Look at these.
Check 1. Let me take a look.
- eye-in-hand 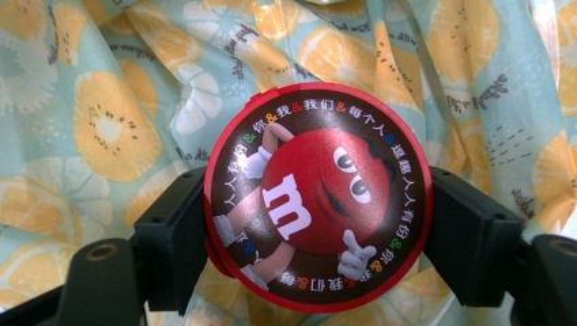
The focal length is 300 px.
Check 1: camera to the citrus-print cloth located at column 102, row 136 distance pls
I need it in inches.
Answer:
4.9 inches
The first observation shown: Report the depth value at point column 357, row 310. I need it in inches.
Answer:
4.7 inches
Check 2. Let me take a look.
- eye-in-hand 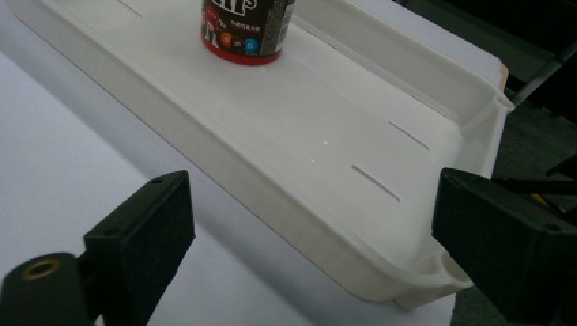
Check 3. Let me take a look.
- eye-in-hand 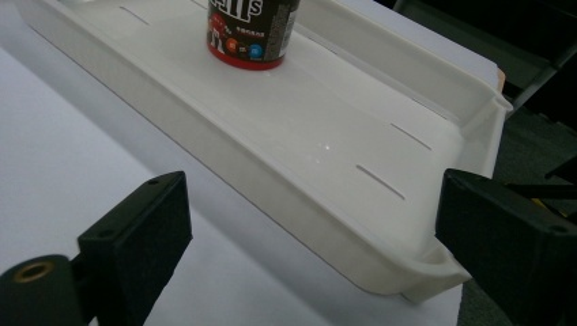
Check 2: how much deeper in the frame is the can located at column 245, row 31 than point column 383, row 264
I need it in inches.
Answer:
3.7 inches
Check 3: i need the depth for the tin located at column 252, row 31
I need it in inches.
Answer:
8.1 inches
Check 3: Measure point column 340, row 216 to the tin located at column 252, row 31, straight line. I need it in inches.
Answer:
5.9 inches
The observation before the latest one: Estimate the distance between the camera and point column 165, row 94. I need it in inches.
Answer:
5.3 inches
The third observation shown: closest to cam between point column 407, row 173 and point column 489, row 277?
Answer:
point column 489, row 277
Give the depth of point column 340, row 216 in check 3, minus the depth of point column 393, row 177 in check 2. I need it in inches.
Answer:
-2.9 inches
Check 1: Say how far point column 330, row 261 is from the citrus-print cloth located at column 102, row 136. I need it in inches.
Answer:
4.2 inches
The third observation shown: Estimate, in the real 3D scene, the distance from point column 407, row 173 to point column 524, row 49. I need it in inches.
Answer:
56.0 inches
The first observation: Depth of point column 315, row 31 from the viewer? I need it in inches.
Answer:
6.0 inches
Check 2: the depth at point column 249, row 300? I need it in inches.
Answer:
5.0 inches
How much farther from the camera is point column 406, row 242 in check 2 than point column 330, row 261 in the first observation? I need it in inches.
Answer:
3.3 inches
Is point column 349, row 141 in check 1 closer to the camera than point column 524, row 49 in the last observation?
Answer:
yep
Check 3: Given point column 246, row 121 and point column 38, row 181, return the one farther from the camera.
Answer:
point column 246, row 121
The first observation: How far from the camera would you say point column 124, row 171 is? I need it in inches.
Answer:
5.0 inches
